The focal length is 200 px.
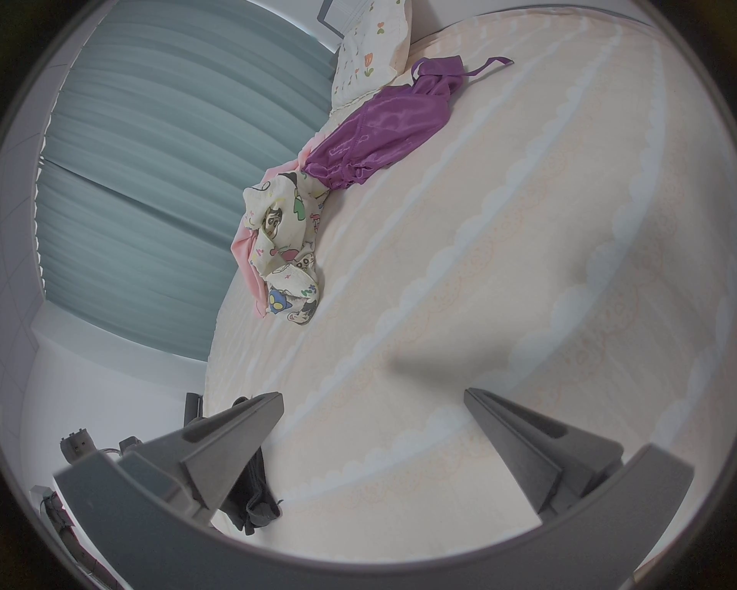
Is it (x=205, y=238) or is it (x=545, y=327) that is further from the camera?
(x=205, y=238)

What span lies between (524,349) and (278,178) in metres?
0.304

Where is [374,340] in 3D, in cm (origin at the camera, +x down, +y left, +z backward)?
(3.4, -0.5, -14.9)

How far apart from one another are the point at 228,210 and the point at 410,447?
1.716 meters

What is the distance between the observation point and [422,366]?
0.375ft

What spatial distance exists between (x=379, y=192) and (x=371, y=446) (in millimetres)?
246

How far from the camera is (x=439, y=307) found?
12.0cm

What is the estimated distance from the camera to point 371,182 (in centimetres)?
24.1

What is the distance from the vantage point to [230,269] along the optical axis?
1.526 meters

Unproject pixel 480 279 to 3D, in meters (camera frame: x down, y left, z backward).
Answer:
(-0.010, -0.065, -0.106)

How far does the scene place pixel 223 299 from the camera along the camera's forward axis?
1.701 m

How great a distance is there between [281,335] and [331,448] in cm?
18.2

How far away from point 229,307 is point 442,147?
1.094 m

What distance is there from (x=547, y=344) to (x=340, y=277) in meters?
0.186

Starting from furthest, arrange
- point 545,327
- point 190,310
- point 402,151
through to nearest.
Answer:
point 190,310, point 402,151, point 545,327

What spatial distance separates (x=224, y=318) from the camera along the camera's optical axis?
93.9 centimetres

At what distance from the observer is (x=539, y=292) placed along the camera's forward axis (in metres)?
0.080

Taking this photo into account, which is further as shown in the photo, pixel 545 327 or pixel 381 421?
pixel 381 421

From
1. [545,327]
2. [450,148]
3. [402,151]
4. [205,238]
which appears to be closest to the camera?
[545,327]

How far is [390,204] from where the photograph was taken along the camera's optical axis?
0.635 ft

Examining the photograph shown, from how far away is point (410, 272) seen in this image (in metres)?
0.146

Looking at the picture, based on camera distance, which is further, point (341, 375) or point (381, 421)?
point (341, 375)

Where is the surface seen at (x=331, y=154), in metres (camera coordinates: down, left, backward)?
(-0.190, 0.050, -0.232)
